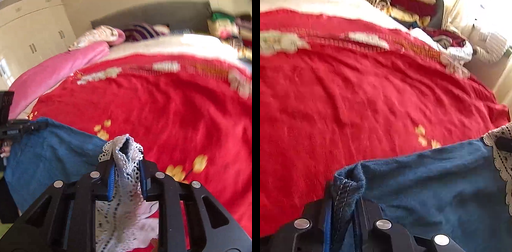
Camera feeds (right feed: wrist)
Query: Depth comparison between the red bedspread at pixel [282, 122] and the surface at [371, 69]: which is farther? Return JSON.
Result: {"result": "surface at [371, 69]"}
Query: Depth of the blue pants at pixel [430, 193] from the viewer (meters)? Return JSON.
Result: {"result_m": 0.165}
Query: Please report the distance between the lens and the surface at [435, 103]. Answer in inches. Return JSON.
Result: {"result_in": 13.2}
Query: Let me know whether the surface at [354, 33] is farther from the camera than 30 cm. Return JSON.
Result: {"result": true}
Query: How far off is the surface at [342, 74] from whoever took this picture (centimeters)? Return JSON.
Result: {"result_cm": 26.9}
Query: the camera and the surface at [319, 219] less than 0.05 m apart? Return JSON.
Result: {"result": false}
